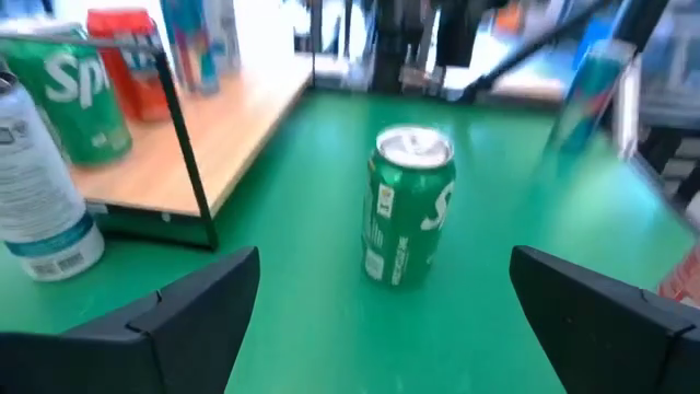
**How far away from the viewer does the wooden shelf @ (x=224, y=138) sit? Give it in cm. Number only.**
40.5

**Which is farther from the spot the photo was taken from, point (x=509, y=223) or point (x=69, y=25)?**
point (x=509, y=223)

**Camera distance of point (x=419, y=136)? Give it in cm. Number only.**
26.1

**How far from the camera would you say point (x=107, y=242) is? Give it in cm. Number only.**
32.9

